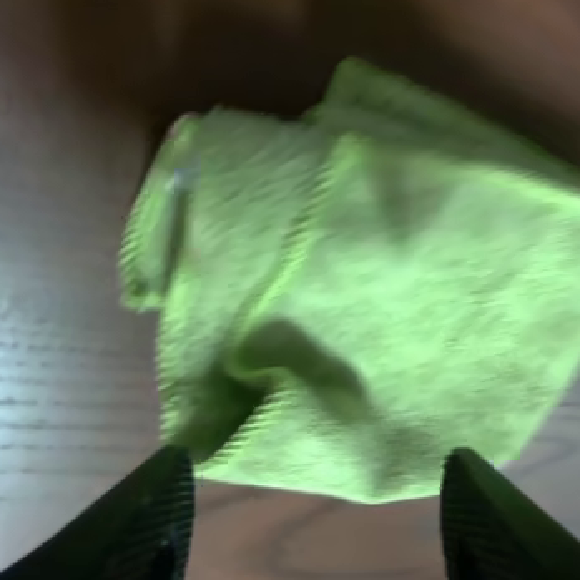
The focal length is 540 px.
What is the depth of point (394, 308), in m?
0.145
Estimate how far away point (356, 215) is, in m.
0.124
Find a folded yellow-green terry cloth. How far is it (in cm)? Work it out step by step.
Position in the image: (391, 298)
Edge pixels: (254, 484), (454, 104)
Span in pixels = sqrt((454 - 254)**2 + (484 - 104)**2) = 429 px
Real span ~ 12.3 cm
Depth = focal length * real span / span in pixels = 540 * 12.3 / 429 = 15.5 cm
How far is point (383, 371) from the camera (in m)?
0.158
